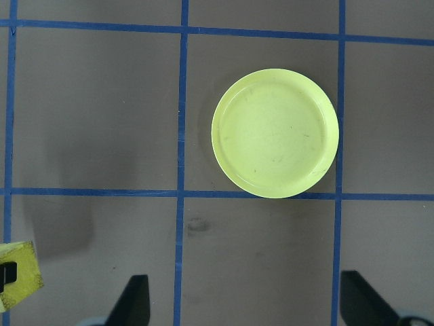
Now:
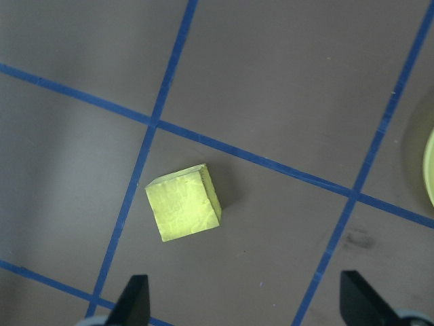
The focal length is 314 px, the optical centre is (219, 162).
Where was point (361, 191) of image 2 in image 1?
[184, 189]
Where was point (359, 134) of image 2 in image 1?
[166, 148]
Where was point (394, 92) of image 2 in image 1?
[179, 110]
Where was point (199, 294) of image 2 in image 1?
[90, 317]
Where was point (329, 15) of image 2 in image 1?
[112, 73]
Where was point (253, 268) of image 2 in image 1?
[126, 278]
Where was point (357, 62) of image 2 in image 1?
[144, 98]
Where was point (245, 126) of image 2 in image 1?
[80, 170]
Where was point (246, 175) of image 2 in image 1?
[94, 207]
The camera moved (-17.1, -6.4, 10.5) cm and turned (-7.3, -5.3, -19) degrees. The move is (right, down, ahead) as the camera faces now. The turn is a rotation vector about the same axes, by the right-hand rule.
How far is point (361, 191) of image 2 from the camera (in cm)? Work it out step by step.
Match in image 1: (184, 189)
Lens distortion: small
Without the rotation = (184, 189) rotated by (7.3, 5.3, 19) degrees = (212, 142)
Shift in x = 212 − 361 = -149 px
Pixels from centre = 212 − 219 = -7 px
Depth = (focal length × move right − pixels from centre × move ahead) / shift = (314 × (-17.1) − (-7) × 10.5) / (-149) = (-5369.4 − (-73.5)) / (-149) = -5295.9 / (-149) = 35.5 cm
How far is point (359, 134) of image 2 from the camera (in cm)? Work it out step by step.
Match in image 1: (166, 148)
Lens distortion: small
Without the rotation = (166, 148) rotated by (7.3, 5.3, 19) degrees = (208, 97)
Shift in x = 208 − 359 = -151 px
Pixels from centre = 208 − 219 = -11 px
Depth = (focal length × move right − pixels from centre × move ahead) / shift = (314 × (-17.1) − (-11) × 10.5) / (-151) = (-5369.4 − (-115.5)) / (-151) = -5253.9 / (-151) = 34.8 cm
